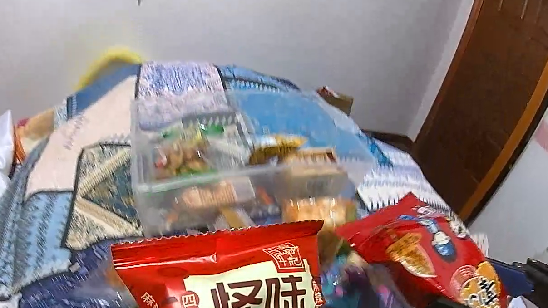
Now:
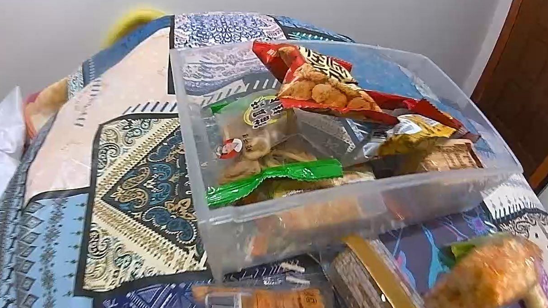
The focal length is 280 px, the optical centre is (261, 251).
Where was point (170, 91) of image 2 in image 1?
[131, 128]
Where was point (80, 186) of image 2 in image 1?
[66, 188]
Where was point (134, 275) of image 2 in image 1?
[99, 238]
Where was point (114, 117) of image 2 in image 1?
[92, 144]
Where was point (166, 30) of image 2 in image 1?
[133, 78]
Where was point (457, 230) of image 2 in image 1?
hidden
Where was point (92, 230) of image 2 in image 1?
[73, 214]
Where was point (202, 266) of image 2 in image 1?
[140, 232]
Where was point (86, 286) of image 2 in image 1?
[67, 245]
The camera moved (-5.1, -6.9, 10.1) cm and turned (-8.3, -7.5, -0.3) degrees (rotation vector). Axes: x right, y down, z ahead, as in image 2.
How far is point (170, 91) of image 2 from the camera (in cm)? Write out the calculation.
Match in image 1: (131, 128)
Lens distortion: too large to triangulate
Depth ~ 25.7 cm
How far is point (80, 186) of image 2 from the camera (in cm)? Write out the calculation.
Match in image 1: (66, 188)
Lens distortion: too large to triangulate
Depth ~ 20.7 cm
